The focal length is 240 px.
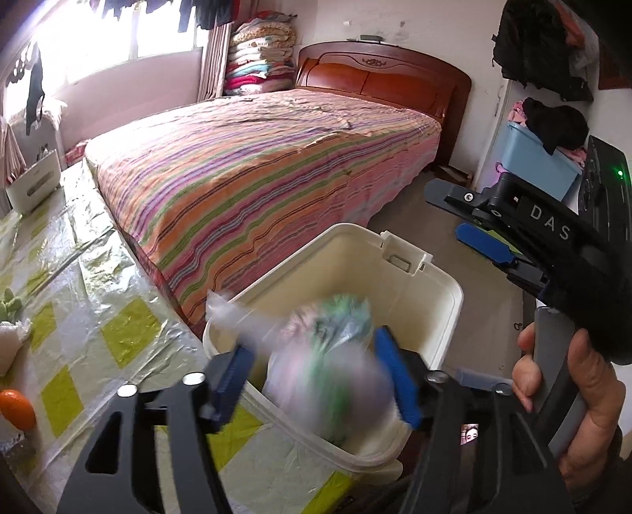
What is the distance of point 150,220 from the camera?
0.298 meters

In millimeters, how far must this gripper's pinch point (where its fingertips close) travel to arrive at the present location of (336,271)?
177

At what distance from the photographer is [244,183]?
1.246 ft

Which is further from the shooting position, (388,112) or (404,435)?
(388,112)

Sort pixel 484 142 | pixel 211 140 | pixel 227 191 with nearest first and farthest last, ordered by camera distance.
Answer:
1. pixel 227 191
2. pixel 211 140
3. pixel 484 142

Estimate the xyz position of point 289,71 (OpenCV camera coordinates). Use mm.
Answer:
(-283, -2129, 1983)

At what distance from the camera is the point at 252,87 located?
6.362 feet

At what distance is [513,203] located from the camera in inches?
3.07

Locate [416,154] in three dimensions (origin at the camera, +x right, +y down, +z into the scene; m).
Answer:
(0.557, -0.624, 1.149)

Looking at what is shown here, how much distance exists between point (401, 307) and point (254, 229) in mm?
290

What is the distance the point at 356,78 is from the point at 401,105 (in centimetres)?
50.7

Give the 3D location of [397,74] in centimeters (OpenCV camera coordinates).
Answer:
(68.6, -163.3, 146.9)

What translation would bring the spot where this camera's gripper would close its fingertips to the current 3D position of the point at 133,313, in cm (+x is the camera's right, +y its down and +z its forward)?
(-17.0, 0.8, 4.5)

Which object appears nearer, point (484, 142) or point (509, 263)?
point (509, 263)

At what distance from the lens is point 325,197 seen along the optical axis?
582 millimetres

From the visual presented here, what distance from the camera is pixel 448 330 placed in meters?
0.193

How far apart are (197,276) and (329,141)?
0.461 m

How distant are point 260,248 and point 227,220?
11.1 centimetres

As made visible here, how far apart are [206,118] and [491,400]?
107.9 centimetres

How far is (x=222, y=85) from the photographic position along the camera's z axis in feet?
6.534

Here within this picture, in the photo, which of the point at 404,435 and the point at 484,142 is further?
the point at 484,142

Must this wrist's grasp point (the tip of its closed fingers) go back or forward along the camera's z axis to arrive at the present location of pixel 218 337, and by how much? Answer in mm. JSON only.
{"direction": "forward", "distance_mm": 43}

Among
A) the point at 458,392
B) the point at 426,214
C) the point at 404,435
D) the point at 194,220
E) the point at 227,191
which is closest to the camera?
the point at 458,392

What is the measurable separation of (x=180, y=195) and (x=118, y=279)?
0.554 feet

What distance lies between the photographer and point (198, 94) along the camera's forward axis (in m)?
2.067

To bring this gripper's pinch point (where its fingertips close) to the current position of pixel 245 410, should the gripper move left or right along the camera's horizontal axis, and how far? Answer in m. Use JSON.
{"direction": "left", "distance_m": 0.047}

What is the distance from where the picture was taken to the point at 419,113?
1.500m
